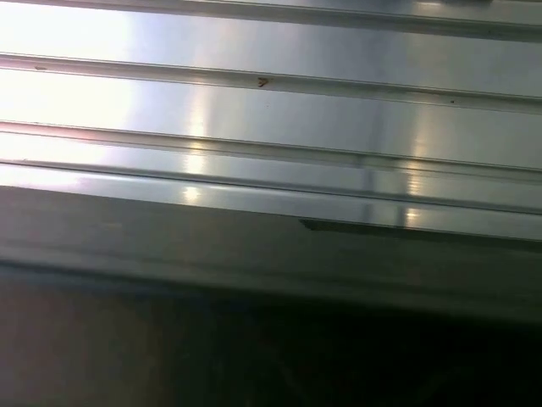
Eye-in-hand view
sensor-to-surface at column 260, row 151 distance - 21.5 centimeters
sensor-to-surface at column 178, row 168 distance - 22.1 centimeters
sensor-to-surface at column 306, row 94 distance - 20.1 centimeters
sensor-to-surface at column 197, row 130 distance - 20.6 centimeters
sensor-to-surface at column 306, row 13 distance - 19.4 centimeters
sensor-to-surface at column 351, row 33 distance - 19.3 centimeters
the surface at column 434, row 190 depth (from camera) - 21.8 centimeters
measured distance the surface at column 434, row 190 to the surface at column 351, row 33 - 11.1 centimeters
